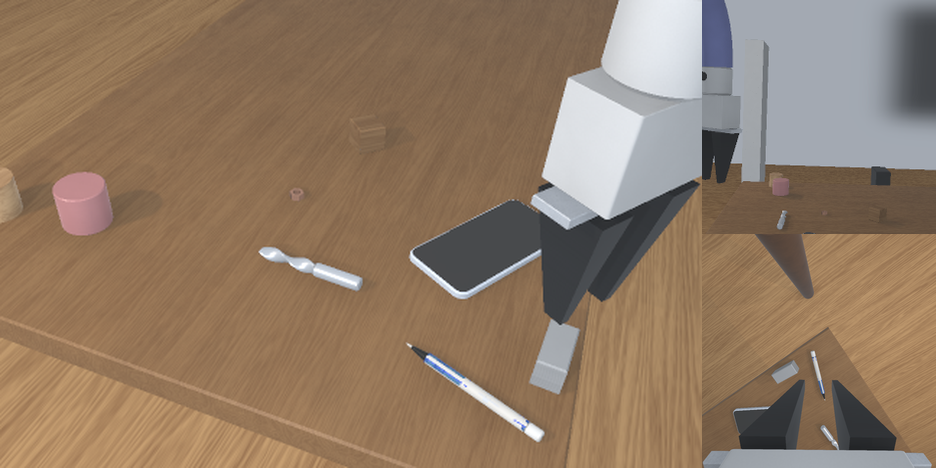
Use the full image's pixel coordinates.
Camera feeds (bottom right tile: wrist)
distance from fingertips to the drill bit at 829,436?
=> approx 25.6 centimeters
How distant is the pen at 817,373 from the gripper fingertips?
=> 14.4 centimeters from the fingertips.
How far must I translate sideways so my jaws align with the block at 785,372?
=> 6.9 centimeters to the left, roughly.
